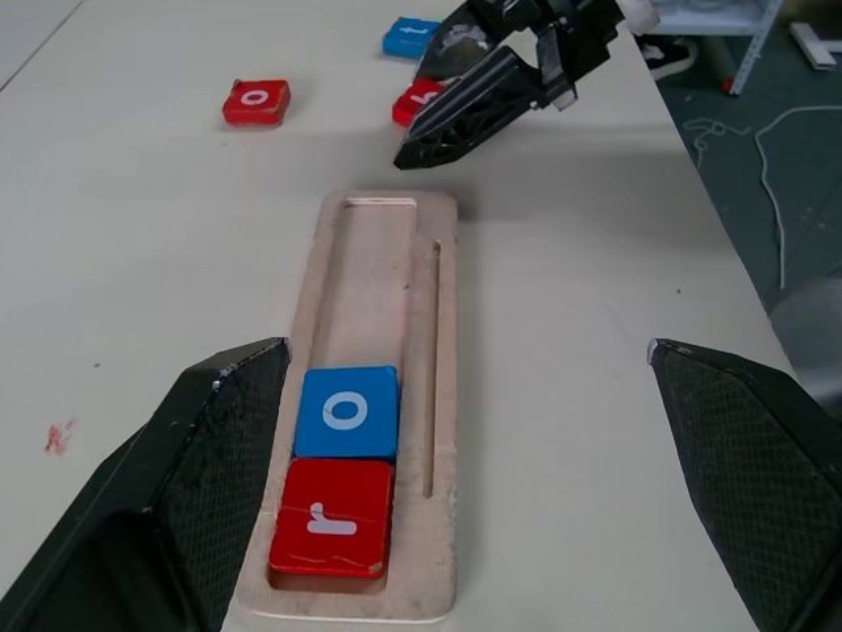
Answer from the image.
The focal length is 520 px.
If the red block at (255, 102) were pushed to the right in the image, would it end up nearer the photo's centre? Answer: yes
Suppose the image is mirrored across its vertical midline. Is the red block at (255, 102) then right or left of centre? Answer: right
